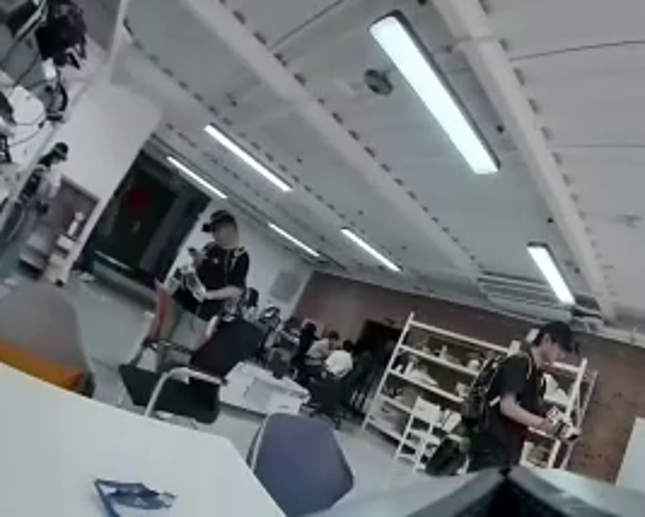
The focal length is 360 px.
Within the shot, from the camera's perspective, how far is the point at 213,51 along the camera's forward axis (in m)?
3.669

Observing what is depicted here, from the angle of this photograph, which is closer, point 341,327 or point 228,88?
point 228,88

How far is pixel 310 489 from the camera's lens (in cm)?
119.8

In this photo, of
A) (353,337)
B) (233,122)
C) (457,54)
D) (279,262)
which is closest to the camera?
(457,54)

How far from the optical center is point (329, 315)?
6413mm

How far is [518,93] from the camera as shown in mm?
1910

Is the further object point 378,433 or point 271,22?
point 378,433

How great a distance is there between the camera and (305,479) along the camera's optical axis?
1.194 metres

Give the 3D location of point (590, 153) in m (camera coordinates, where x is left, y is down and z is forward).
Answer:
(-1.709, -0.776, 1.959)

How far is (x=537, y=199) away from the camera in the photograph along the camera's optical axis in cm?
277.2

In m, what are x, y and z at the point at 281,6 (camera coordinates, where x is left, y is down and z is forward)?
(0.430, -1.810, 2.594)

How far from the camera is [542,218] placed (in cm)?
294.9

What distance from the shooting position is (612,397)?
326.6cm

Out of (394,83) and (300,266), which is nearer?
(394,83)

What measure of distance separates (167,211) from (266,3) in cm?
426.8

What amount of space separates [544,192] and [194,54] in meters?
3.757

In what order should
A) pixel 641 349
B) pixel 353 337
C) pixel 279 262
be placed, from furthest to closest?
1. pixel 279 262
2. pixel 353 337
3. pixel 641 349

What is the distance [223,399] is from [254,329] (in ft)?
6.014

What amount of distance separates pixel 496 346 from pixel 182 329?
364.8cm

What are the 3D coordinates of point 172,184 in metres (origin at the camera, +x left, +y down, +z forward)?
(2.431, -1.160, 6.297)

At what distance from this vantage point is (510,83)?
1.861 meters

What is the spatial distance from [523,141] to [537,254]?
1.285 meters

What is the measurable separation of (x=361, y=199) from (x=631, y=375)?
4.255 meters
